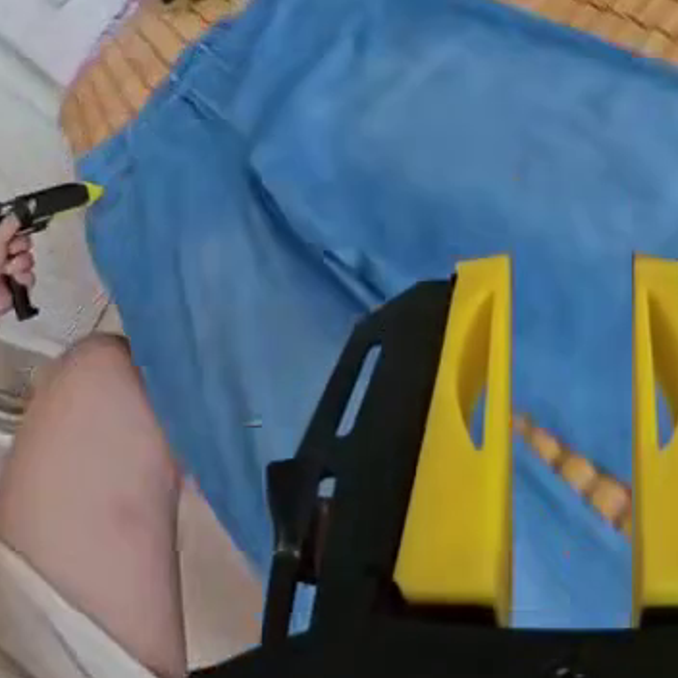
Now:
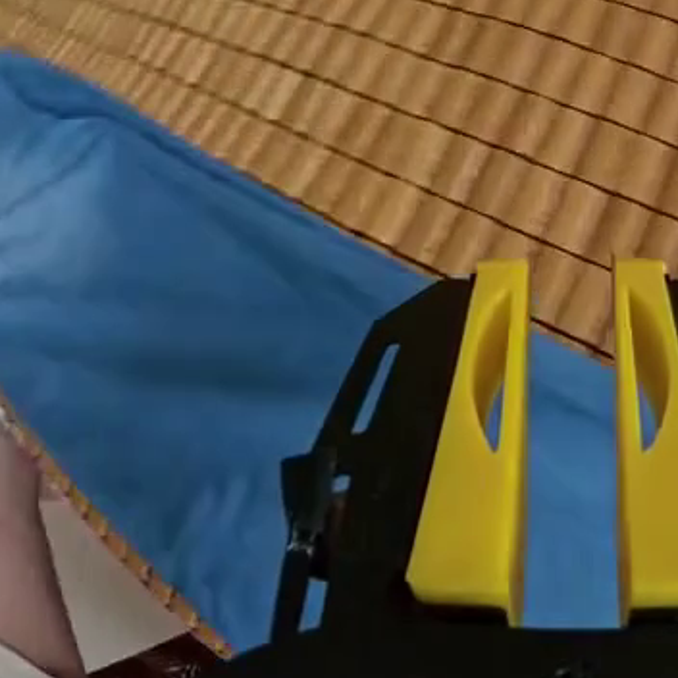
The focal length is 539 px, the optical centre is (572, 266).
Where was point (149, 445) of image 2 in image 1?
hidden
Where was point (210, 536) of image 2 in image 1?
hidden
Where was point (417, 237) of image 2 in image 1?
out of view
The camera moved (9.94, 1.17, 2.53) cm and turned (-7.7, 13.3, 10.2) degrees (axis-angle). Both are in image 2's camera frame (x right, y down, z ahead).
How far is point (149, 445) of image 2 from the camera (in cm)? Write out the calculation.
Match in image 1: hidden, so can't triangulate
Estimated depth ≈ 25.3 cm
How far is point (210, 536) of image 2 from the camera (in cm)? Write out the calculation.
Match in image 1: hidden, so can't triangulate
Estimated depth ≈ 24.0 cm
